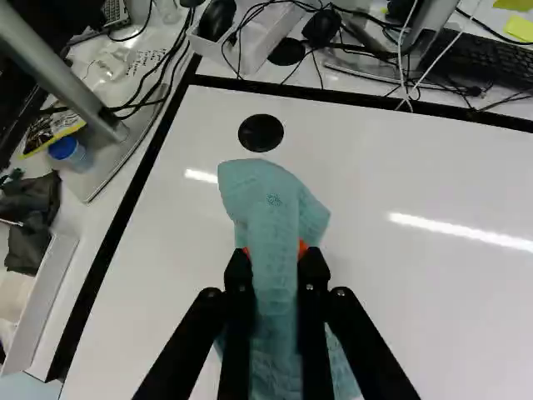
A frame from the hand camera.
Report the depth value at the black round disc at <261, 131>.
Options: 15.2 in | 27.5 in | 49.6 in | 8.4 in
15.2 in
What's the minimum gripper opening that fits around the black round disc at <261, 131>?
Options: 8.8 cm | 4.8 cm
8.8 cm
